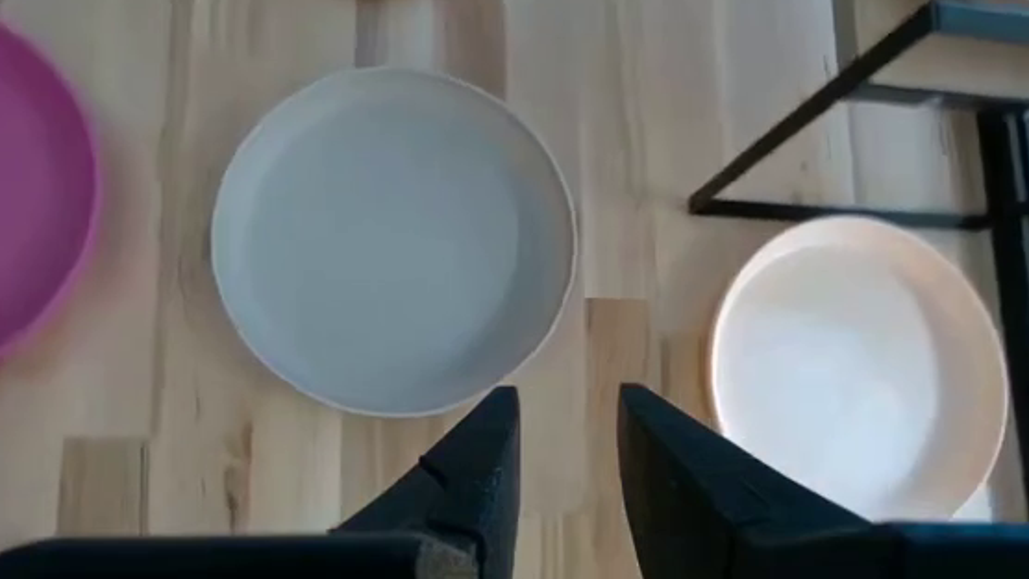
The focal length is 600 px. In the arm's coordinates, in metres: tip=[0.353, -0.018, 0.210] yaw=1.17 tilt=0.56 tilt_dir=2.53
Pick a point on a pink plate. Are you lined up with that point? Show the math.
Pink plate: pixel (4, 148)
Spot straight below the gripper: (481, 417)
Gap right in the image ≈ -0.248 m
Gap up in the image ≈ 0.135 m
Image right, in the arm's axes = (cos(yaw), sin(yaw)) = (cos(1.17), sin(1.17)) = (0.390, 0.921)
Image up, in the arm's axes = (-sin(yaw), cos(yaw)) = (-0.921, 0.390)
Move = gap right × image right + gap up × image up = -0.248 × (0.390, 0.921) + 0.135 × (-0.921, 0.390) = (-0.221, -0.176) m
Target = tip + move = (0.353, -0.018) + (-0.221, -0.176) = (0.132, -0.194) m
Distance to move = √((-0.221)² + (-0.176)²) = 0.283 m
Lined up (within 0.02 m)? 0.283 ≥ 0.02, so no
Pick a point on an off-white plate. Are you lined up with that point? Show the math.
Off-white plate: pixel (395, 239)
Spot straight below the gripper: (481, 417)
Gap right in the image ≈ -0.050 m
Gap up in the image ≈ 0.096 m
Image right, in the arm's axes = (cos(yaw), sin(yaw)) = (cos(1.17), sin(1.17)) = (0.390, 0.921)
Image up, in the arm's axes = (-sin(yaw), cos(yaw)) = (-0.921, 0.390)
Move = gap right × image right + gap up × image up = -0.050 × (0.390, 0.921) + 0.096 × (-0.921, 0.390) = (-0.108, -0.009) m
Target = tip + move = (0.353, -0.018) + (-0.108, -0.009) = (0.245, -0.027) m
Distance to move = √((-0.108)² + (-0.009)²) = 0.108 m
Lined up (within 0.02 m)? 0.108 ≥ 0.02, so no
